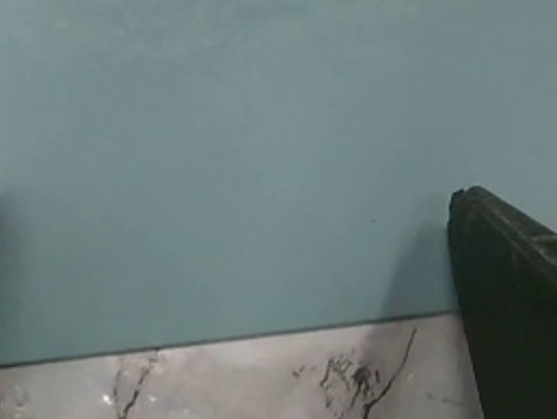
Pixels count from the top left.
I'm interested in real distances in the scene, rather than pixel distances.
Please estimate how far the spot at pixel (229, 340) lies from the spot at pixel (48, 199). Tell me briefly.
Estimated: 4.2 cm.
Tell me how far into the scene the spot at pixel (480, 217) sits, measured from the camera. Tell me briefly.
The depth is 13.3 cm.
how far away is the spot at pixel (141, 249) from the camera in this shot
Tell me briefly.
It's 15.4 cm away.
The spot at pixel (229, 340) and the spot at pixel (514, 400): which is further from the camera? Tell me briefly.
The spot at pixel (229, 340) is farther.
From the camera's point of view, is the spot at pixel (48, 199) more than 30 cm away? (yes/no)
no
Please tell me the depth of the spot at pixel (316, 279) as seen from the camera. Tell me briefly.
15.4 cm or so.
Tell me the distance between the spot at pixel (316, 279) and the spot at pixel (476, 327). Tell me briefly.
Looks like 3.0 cm.
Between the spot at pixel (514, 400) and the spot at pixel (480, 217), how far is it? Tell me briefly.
Roughly 2.8 cm in a straight line.
